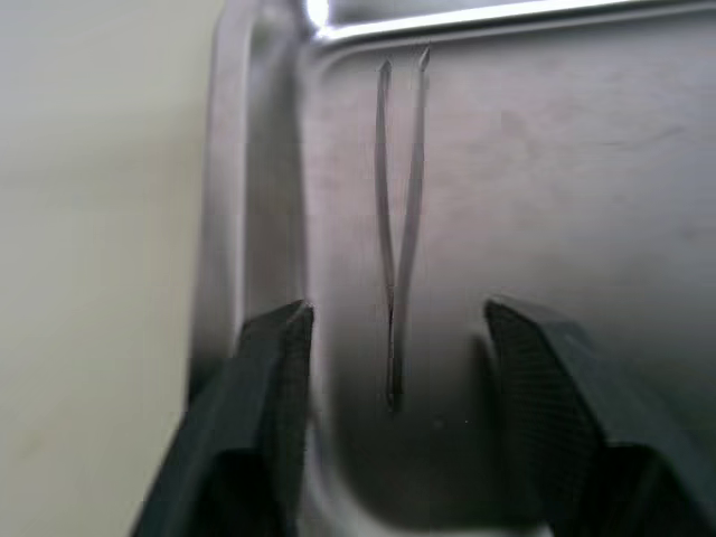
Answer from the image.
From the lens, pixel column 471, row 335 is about 10.6 cm away.
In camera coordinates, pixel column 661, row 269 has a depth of 11.0 cm.
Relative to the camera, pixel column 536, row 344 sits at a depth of 7.4 cm.
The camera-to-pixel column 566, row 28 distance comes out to 14.1 cm.
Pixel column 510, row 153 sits 12.9 cm from the camera.
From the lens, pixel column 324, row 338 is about 10.9 cm away.
